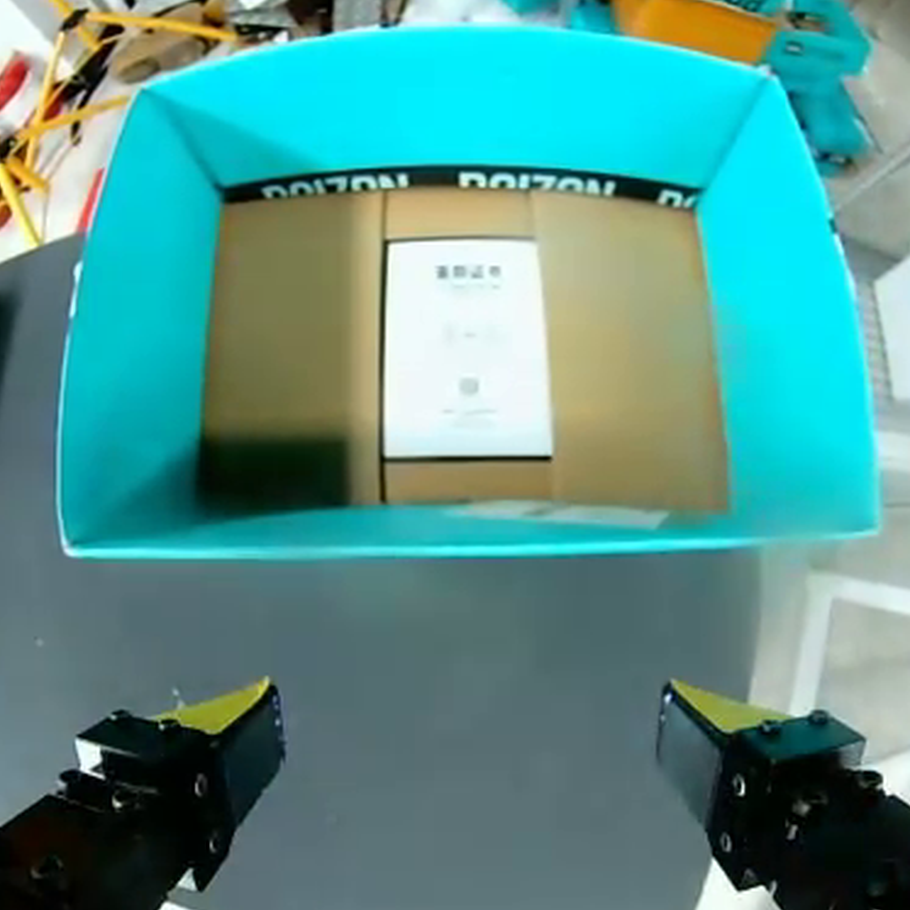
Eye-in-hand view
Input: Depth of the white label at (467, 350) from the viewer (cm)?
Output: 34.4 cm or so.
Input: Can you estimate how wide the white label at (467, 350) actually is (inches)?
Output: I'd say 4.4 in.
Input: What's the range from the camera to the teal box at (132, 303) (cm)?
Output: 23.7 cm.
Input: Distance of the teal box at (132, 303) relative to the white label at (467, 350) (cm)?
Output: Somewhere around 22.3 cm.
